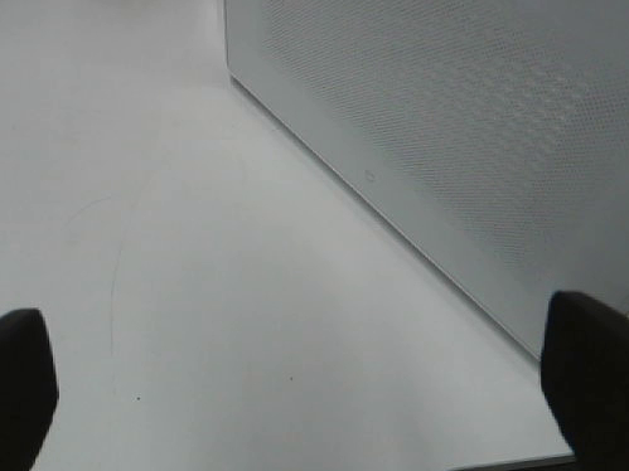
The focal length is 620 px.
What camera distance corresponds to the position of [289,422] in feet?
1.22

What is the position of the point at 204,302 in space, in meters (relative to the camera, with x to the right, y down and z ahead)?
(-0.073, 0.045, 0.415)

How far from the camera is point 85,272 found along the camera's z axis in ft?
1.39

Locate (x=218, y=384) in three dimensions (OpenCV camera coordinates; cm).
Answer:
(-5.8, 9.0, 38.2)

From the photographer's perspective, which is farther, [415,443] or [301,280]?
[301,280]

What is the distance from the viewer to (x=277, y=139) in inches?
20.14

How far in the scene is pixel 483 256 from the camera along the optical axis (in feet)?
1.27

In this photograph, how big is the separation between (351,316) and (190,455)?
5.17 inches

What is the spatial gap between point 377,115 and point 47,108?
11.38 inches

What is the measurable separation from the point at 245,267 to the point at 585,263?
21.7 centimetres

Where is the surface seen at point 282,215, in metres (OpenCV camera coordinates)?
(-0.024, -0.015, 0.463)

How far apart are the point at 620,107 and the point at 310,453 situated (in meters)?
0.24

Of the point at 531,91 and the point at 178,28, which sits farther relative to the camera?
the point at 178,28

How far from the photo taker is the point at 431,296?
1.415 ft

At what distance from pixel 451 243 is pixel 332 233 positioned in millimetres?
92

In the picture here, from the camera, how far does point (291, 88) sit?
0.47 metres

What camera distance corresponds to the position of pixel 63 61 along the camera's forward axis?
0.55m

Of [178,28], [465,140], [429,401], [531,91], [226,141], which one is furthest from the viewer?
[178,28]

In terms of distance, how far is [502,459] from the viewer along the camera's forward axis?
0.37m

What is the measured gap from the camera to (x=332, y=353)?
40.1 cm

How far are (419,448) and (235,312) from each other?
0.460 ft

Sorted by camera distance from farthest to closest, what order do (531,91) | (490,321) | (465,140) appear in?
(490,321) > (465,140) > (531,91)

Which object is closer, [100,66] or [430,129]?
[430,129]
